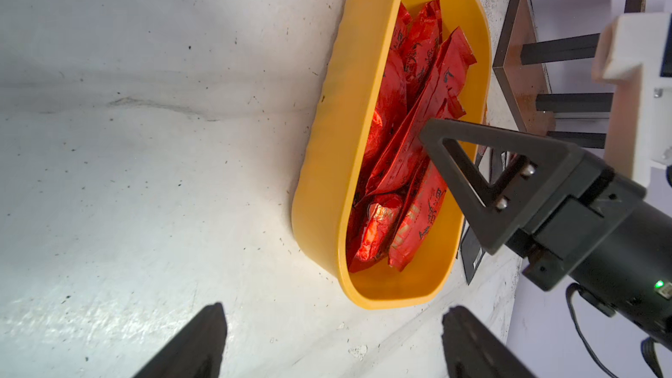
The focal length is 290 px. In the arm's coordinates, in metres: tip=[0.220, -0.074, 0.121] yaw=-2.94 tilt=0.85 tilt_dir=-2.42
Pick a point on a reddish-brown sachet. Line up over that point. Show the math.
Reddish-brown sachet: at (420, 46)
Going straight down, the gripper lands at: (210, 238)
Error right in the image ~ 0.165 m
Error up in the image ~ 0.129 m
Image right, in the arm's axes = (cos(yaw), sin(yaw)) = (cos(-2.94), sin(-2.94)) = (-0.980, -0.200)
Image up, in the arm's axes = (-sin(yaw), cos(yaw)) = (0.200, -0.980)
Move = error right * image right + error up * image up = 0.165 * (-0.980, -0.200) + 0.129 * (0.200, -0.980) = (-0.136, -0.159) m
Goal = tip + move = (0.220, -0.074) + (-0.136, -0.159) = (0.084, -0.233) m
Length of the move = sqrt((-0.136)**2 + (-0.159)**2) = 0.209 m
Lined up before moving (within 0.02 m)? 0.209 >= 0.02, so no
